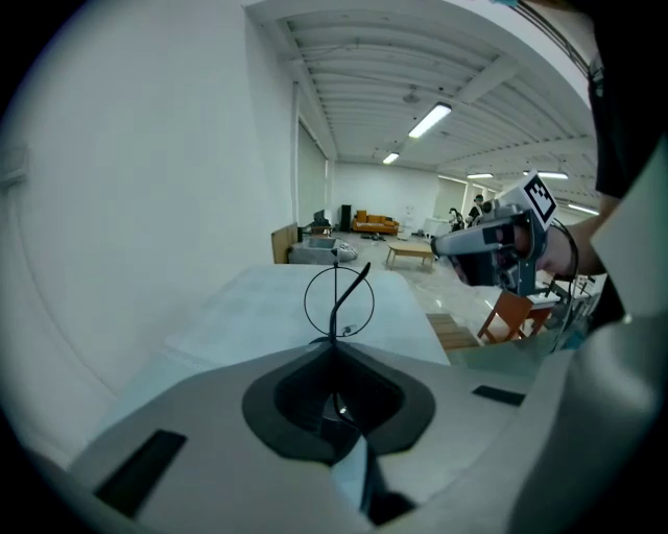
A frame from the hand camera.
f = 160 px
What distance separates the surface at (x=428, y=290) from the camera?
about 2.29 m
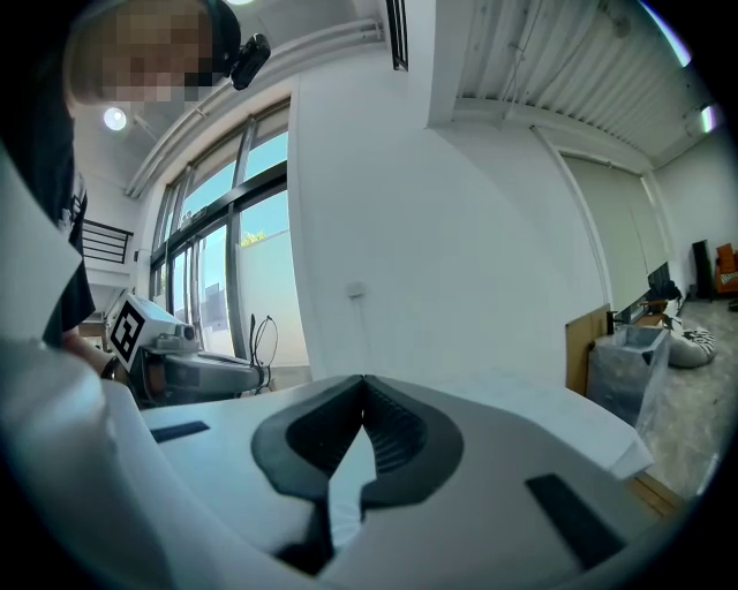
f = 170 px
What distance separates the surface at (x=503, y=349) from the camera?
about 0.85 m
